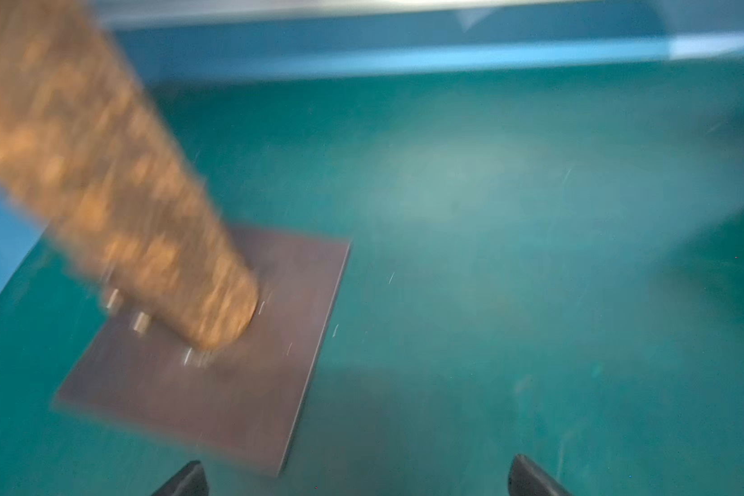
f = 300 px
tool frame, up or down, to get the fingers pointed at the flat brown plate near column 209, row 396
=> down
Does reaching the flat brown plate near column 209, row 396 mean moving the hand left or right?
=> left
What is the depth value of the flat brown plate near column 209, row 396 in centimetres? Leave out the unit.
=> 16.6
